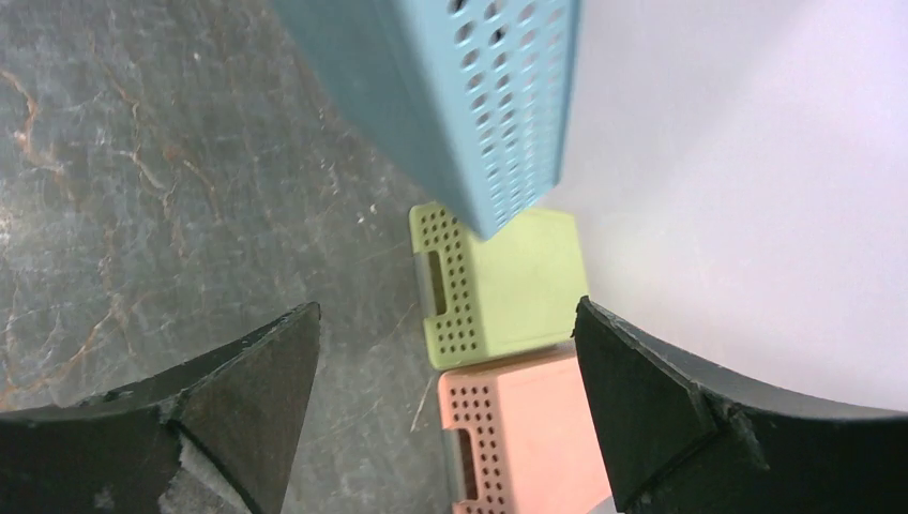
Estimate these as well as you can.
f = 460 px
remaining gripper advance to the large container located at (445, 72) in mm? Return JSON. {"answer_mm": 95}
